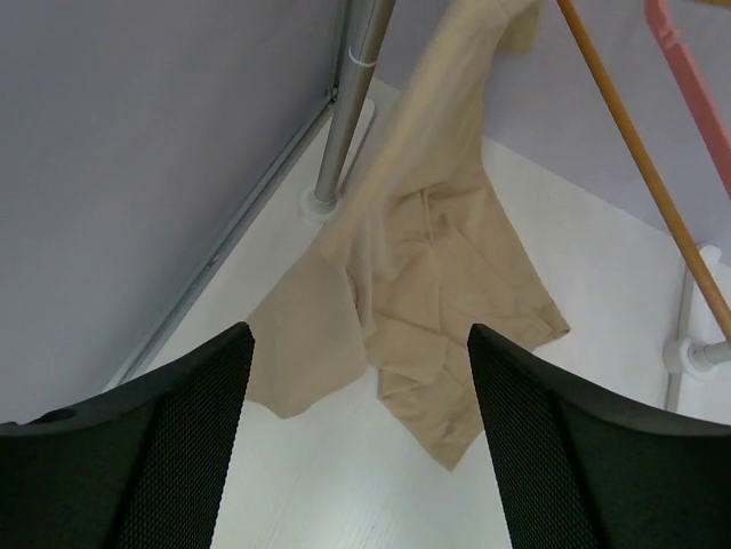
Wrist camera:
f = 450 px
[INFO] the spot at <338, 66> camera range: 66.7 centimeters
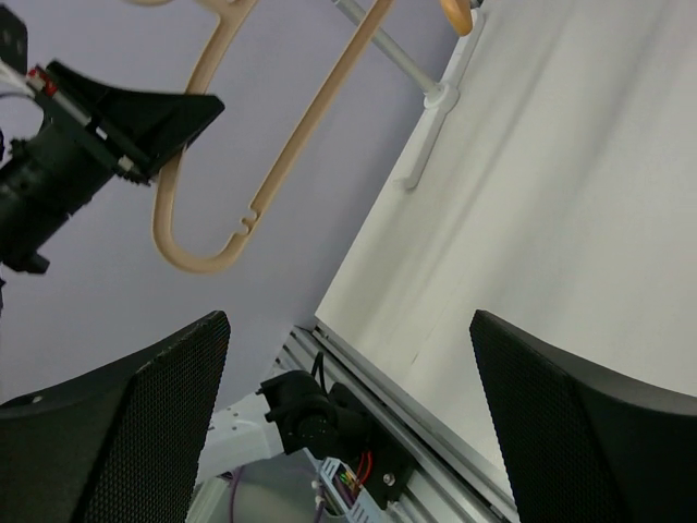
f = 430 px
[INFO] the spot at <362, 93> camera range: 78.7 centimeters
